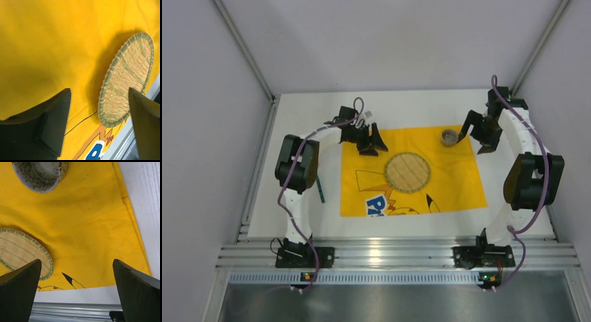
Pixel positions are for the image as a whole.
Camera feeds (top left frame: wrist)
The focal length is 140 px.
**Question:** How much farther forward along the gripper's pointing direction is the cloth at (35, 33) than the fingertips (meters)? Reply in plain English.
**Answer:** Along the gripper's pointing direction, the cloth at (35, 33) lies ahead of the fingertips by 0.013m.

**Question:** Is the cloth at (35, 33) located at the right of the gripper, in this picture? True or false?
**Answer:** false

